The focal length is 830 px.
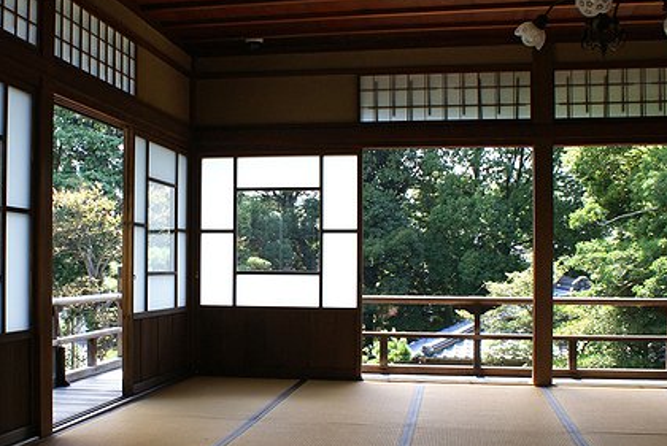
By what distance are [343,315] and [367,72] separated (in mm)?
2259

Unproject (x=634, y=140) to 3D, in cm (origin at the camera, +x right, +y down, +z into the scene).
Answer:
(263, -72, 769)

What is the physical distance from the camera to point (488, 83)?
7842mm

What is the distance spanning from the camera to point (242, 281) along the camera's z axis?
7864 millimetres

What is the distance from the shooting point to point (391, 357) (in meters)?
11.8

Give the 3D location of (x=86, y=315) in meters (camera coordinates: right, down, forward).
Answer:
(-3.76, 1.40, 12.34)

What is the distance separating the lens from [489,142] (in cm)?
773

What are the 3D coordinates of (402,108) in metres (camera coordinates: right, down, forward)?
(0.63, -1.05, 7.88)

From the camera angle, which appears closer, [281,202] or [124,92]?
[124,92]

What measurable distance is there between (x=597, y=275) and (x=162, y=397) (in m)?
8.70

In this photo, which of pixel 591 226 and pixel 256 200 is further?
pixel 591 226

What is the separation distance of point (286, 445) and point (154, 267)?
272cm

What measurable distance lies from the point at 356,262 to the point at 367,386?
3.87 feet

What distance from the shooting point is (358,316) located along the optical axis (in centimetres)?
774

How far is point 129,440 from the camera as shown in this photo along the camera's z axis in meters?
4.83

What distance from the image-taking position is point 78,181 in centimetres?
1250

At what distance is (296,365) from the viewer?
7753 millimetres

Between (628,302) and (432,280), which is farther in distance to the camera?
(432,280)

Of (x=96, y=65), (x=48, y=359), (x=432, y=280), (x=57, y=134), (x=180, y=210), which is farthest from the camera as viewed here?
(x=432, y=280)

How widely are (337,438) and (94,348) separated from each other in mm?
3838

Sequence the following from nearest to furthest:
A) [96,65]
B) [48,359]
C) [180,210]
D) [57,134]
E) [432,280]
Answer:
[48,359] < [96,65] < [180,210] < [57,134] < [432,280]

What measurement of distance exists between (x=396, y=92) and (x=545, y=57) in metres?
1.33

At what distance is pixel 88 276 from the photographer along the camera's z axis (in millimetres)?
12111
